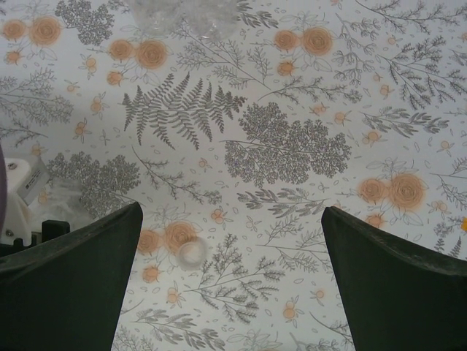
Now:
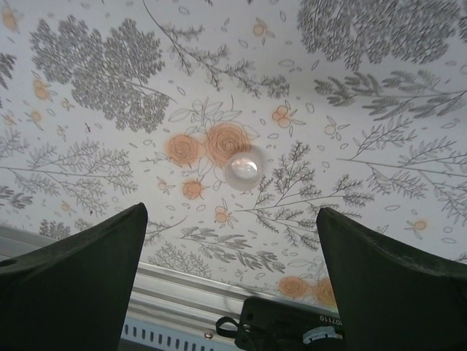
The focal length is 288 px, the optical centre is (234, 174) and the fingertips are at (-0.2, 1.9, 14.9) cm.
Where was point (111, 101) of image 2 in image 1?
[97, 205]
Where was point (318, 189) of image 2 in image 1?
[245, 269]
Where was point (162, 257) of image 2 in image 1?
[115, 345]
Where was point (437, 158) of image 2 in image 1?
[319, 242]
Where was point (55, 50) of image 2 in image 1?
[64, 171]
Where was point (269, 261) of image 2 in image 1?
[211, 338]
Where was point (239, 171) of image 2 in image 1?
[187, 256]
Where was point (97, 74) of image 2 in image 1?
[90, 187]
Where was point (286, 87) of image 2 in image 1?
[219, 197]
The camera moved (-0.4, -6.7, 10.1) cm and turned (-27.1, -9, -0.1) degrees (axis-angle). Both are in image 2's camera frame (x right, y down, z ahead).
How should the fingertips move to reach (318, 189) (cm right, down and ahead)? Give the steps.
Same point in image 1: (245, 269)
Lens distortion: small
Without the rotation = (245, 269) rotated by (27.1, 9, 0.1) degrees = (290, 129)
Parallax in y = 129 - 189 = -60 px
Pixels from centre = 129 - 174 = -45 px
Depth = (focal length * move down - pixels from centre * move ahead) / parallax = (288 * (-6.7) - (-45) * 10.1) / (-60) = (-1929.6 - (-454.5)) / (-60) = -1475.1 / (-60) = 24.6 cm
Right of the camera = (x - centre x) * depth / focal length = (318 - 234) * 24.6 / 288 = 7.2 cm
Down from the camera = (y - centre y) * depth / focal length = (189 - 174) * 24.6 / 288 = 1.3 cm
From the fingertips = (right, down, depth) - fingertips = (7.2, 1.3, 24.6) - (-0.2, 1.9, 14.9) = (7.4, -0.6, 9.7) cm
Is that point where the fingertips would close? no
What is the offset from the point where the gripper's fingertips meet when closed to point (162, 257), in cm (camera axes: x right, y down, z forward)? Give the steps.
Same point in image 1: (115, 345)
Lens distortion: small
Without the rotation = (115, 345) rotated by (27.1, 9, 0.1) degrees = (178, 188)
Parallax in y = 188 - 257 = -69 px
Pixels from centre = 188 - 174 = 14 px
Depth = (focal length * move down - pixels from centre * move ahead) / parallax = (288 * (-6.7) - 14 * 10.1) / (-69) = (-1929.6 - 141.4) / (-69) = -2071 / (-69) = 30.0 cm
Right of the camera = (x - centre x) * depth / focal length = (162 - 234) * 30.0 / 288 = -7.5 cm
Down from the camera = (y - centre y) * depth / focal length = (257 - 174) * 30.0 / 288 = 8.6 cm
From the fingertips = (right, down, depth) - fingertips = (-7.5, 8.6, 30.0) - (-0.2, 1.9, 14.9) = (-7.3, 6.7, 15.1) cm
Is that point where the fingertips would close? no
